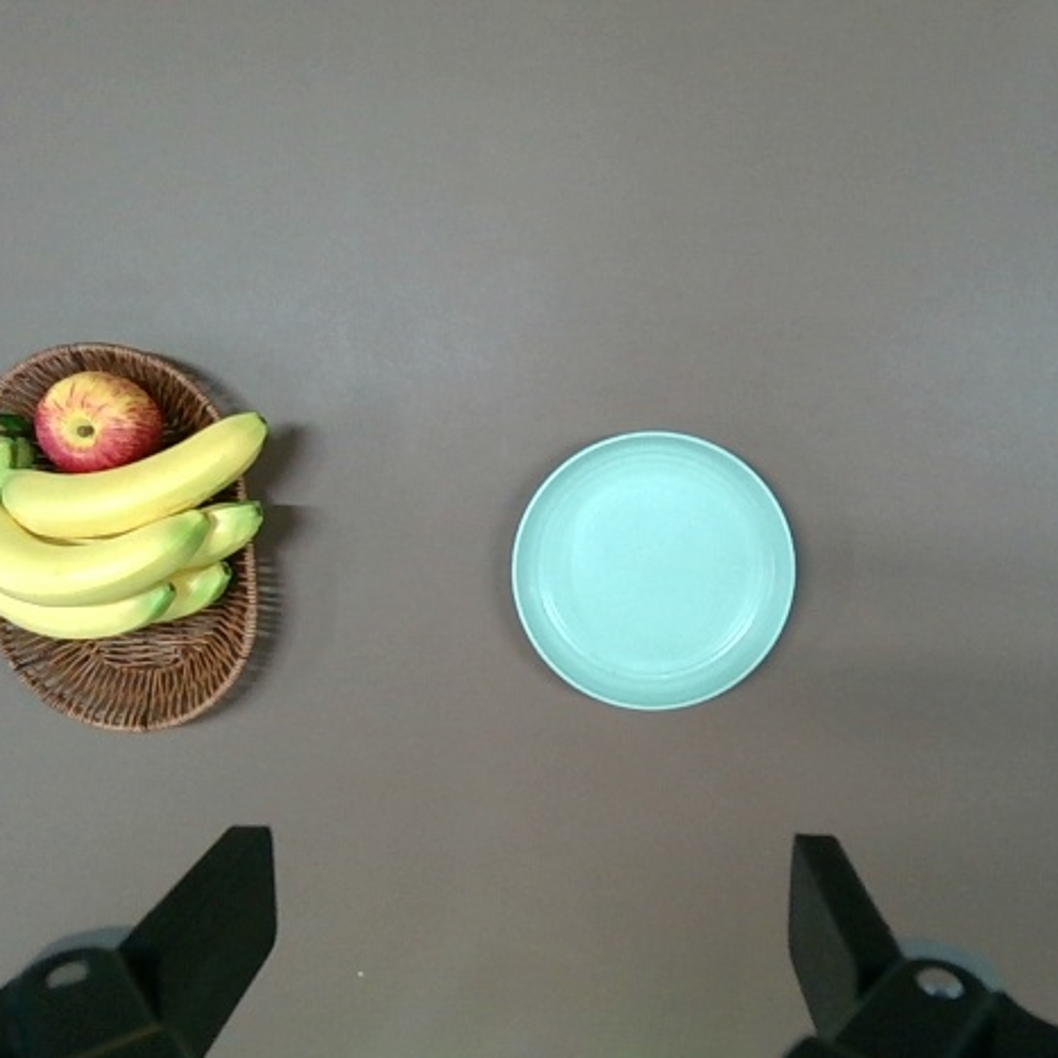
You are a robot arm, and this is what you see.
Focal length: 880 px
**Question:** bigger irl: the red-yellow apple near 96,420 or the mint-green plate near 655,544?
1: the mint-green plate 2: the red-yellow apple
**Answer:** 1

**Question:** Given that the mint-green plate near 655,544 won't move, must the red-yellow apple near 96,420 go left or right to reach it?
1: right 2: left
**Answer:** 1

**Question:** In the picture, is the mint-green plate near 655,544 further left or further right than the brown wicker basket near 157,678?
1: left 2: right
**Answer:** 2

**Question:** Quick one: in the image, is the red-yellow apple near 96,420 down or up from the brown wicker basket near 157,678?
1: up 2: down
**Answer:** 1

